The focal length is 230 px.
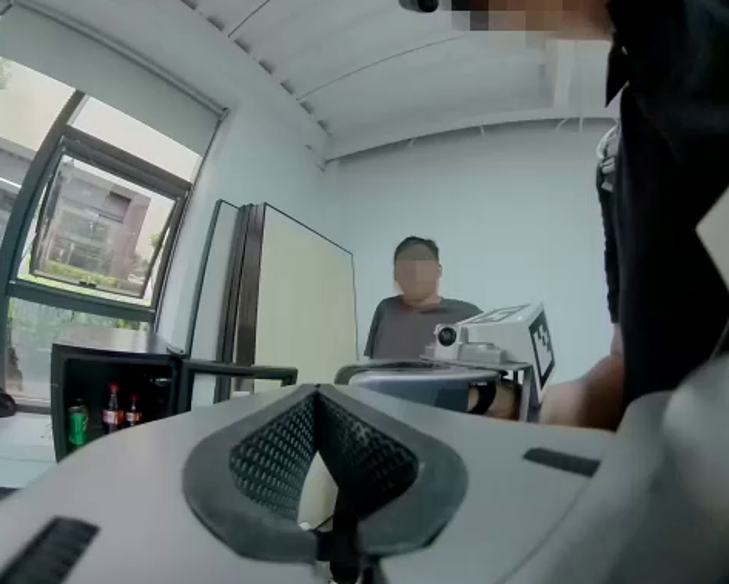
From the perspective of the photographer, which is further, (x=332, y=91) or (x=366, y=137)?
(x=366, y=137)

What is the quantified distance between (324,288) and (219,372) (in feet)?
3.016

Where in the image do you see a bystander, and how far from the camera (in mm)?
(415, 302), 964 mm

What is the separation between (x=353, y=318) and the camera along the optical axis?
5.748 ft

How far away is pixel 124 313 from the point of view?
3.020 feet

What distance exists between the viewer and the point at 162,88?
80.7cm

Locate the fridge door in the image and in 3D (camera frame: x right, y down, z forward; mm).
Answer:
(248, 372), at (-366, 269, 675)

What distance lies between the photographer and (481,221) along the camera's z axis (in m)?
1.523

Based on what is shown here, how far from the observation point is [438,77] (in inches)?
51.12

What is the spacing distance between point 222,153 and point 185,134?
330 mm

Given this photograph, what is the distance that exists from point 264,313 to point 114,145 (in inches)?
54.05

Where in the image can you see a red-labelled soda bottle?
(110,410)

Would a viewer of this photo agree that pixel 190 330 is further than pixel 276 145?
No

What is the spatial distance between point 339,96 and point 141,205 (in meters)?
1.696

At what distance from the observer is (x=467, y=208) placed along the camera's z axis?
1569 mm

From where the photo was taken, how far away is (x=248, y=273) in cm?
103.3

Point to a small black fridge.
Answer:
[76,365]

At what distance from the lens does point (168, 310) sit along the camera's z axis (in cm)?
103.1

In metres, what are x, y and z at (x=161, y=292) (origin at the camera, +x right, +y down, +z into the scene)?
(-1.235, 0.016, 1.089)

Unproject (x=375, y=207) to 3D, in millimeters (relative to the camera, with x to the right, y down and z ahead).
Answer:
(103, -697, 1864)

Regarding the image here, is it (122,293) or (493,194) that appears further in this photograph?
(493,194)

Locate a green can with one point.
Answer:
(76, 426)
